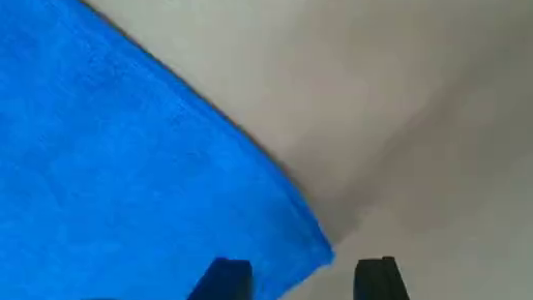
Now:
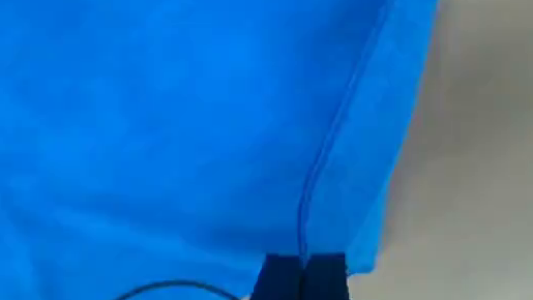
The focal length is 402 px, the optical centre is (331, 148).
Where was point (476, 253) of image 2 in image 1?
out of view
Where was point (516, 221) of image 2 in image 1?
out of view
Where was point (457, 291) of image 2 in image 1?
out of view
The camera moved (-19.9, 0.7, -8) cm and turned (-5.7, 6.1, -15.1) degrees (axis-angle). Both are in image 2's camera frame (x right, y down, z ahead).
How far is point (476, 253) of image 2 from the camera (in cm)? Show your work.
Same point in image 1: out of view, so can't triangulate
Depth ≈ 31.7 cm
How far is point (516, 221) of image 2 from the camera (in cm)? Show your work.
Same point in image 1: out of view, so can't triangulate
Depth ≈ 30.2 cm
